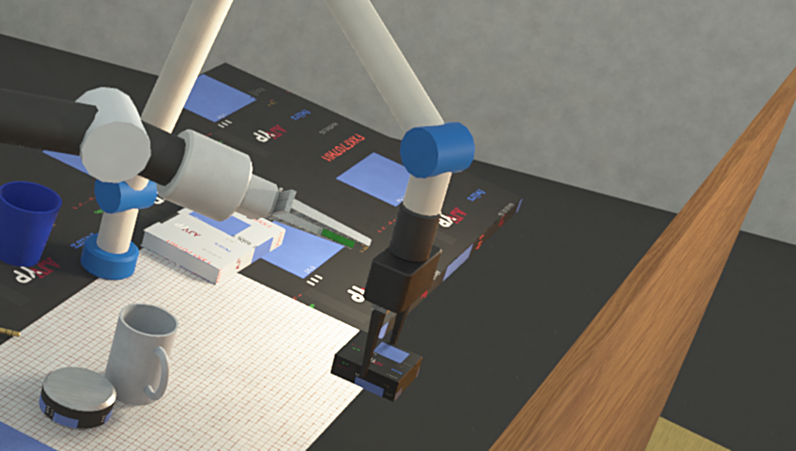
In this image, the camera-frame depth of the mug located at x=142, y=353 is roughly 200 cm.
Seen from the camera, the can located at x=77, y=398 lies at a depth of 195 cm.
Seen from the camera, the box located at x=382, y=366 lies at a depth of 195 cm.
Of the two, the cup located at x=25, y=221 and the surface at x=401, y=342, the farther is the surface at x=401, y=342.
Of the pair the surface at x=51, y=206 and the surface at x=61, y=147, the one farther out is the surface at x=51, y=206.
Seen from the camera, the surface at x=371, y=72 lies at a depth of 189 cm.
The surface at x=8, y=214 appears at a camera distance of 220 cm.
